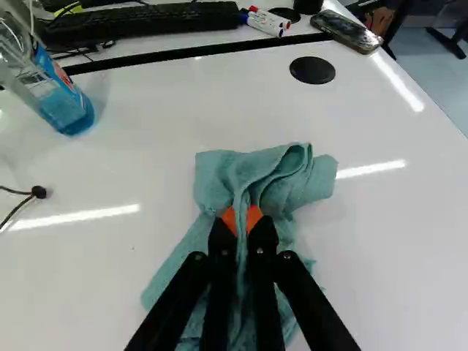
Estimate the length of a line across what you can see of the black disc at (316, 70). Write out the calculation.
True size ~ 9.1 cm
Edges: (289, 70), (335, 70)
Size in pixels = 335 - 289 = 46 px
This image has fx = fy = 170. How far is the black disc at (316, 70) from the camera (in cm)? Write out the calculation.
Depth = focal length * true size / size in pixels = 170 * 9.1 / 46 = 33.6 cm
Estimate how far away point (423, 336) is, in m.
0.161
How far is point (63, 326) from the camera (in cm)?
16.6
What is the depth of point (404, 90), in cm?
32.1
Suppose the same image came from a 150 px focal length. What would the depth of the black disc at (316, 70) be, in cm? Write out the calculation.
Depth = focal length * true size / size in pixels = 150 * 9.1 / 46 = 29.7 cm
